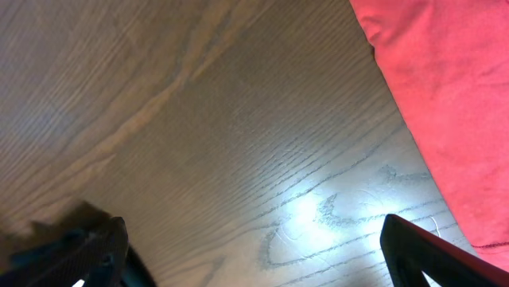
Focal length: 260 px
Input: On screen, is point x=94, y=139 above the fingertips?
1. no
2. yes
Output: 2
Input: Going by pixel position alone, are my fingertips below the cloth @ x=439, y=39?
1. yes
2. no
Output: 1
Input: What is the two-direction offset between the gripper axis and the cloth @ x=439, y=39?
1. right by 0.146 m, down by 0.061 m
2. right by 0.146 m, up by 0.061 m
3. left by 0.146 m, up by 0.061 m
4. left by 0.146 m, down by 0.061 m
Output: 2
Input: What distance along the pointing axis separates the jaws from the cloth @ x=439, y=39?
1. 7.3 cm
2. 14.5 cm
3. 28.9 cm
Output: 2
